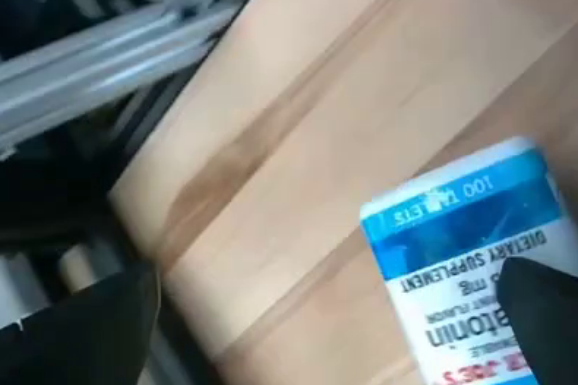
**Question:** Figure out the distance from the fingertips to the blue label at (466, 229). (Unit: cm) Roughly is fine. Format: JSON
**Answer:** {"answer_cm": 3}

